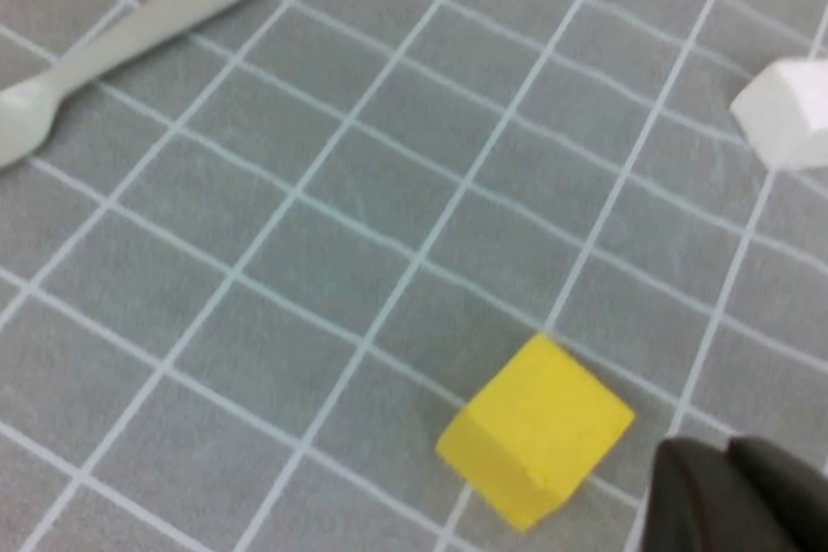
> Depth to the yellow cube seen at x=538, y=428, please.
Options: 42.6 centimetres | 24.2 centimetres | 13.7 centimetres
24.2 centimetres
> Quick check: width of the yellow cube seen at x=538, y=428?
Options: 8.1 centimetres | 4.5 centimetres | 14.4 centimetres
4.5 centimetres
